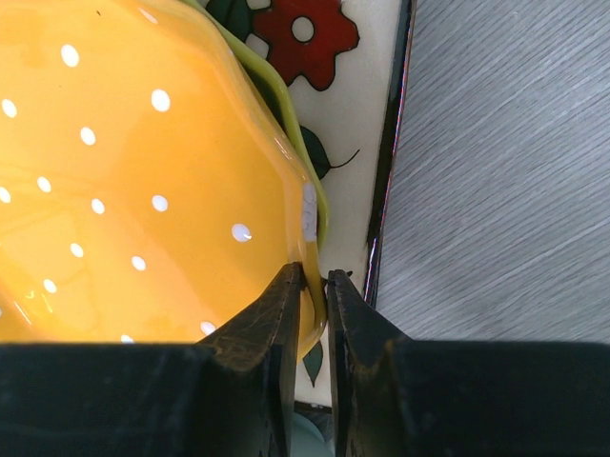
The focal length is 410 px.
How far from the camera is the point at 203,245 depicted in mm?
169

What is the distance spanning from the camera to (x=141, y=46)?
0.145 metres

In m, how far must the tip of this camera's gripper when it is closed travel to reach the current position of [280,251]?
0.016

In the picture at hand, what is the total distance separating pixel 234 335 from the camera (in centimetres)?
8.5

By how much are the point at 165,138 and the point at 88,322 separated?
110mm

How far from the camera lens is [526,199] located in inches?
7.05

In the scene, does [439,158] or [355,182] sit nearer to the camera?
[355,182]

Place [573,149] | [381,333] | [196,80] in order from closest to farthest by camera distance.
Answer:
[381,333] → [196,80] → [573,149]

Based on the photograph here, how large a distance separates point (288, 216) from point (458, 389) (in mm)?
119

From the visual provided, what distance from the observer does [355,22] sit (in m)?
0.142

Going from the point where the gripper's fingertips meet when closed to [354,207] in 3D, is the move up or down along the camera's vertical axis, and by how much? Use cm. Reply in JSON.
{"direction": "up", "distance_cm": 2.6}

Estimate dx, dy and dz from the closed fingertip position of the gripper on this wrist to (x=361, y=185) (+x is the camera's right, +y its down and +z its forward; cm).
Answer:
(1.9, -3.4, 1.3)

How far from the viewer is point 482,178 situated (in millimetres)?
181

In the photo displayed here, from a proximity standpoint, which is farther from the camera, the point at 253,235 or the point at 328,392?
the point at 328,392

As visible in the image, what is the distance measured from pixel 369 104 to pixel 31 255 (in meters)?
0.174

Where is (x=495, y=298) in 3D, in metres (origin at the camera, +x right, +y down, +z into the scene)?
(0.095, 0.035, 0.202)

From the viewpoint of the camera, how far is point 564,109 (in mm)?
161

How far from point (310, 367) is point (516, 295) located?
110 mm

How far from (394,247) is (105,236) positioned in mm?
134

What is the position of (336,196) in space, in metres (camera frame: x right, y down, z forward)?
(0.013, -0.013, 0.169)

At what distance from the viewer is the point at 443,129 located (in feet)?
0.582

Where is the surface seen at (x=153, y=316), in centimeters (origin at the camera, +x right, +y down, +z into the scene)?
(-7.0, 4.1, 19.4)

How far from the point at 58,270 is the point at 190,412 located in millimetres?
198

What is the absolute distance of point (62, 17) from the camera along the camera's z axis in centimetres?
15.3

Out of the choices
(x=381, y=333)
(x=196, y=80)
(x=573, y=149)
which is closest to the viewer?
(x=381, y=333)

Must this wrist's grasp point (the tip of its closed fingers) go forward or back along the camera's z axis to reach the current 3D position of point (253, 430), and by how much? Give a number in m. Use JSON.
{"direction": "back", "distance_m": 0.091}

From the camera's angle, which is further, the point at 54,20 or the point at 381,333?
the point at 54,20
